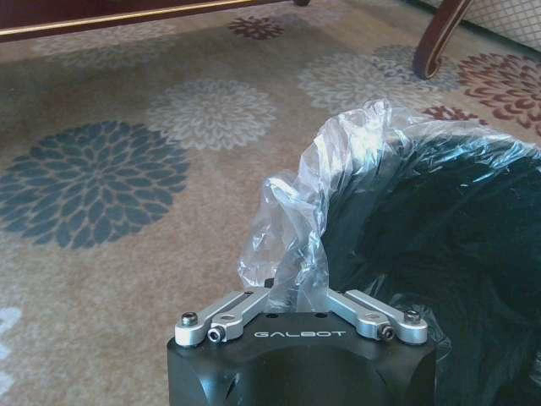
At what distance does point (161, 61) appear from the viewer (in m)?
1.034

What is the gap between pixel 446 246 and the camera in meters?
0.235

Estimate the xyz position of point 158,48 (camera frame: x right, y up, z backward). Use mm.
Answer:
(-371, 521, -1086)

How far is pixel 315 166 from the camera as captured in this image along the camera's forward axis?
0.182 metres

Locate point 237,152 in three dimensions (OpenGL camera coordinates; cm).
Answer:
(-8.1, 12.8, -78.0)

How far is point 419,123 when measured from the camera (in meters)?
0.205

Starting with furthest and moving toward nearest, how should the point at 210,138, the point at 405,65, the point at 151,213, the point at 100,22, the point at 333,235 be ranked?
the point at 405,65 → the point at 210,138 → the point at 151,213 → the point at 100,22 → the point at 333,235

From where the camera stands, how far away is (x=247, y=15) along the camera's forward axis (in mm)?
1328

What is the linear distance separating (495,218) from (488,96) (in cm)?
106.2

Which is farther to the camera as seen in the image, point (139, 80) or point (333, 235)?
point (139, 80)

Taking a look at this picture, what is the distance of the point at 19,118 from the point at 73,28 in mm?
460

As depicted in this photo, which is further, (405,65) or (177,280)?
(405,65)

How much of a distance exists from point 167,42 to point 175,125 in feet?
1.545

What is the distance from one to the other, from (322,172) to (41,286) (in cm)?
55.2

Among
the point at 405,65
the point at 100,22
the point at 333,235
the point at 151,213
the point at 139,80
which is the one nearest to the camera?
the point at 333,235

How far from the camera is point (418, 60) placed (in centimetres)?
105.2

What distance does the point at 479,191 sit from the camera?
0.213 meters

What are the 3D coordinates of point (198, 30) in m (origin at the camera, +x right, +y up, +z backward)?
(-0.266, 0.638, -1.198)

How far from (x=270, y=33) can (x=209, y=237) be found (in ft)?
3.071

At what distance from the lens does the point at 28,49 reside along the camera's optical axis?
3.326 ft

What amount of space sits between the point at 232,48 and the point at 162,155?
57.0 centimetres

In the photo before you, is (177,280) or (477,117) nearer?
(177,280)

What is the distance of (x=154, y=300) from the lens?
1.746ft
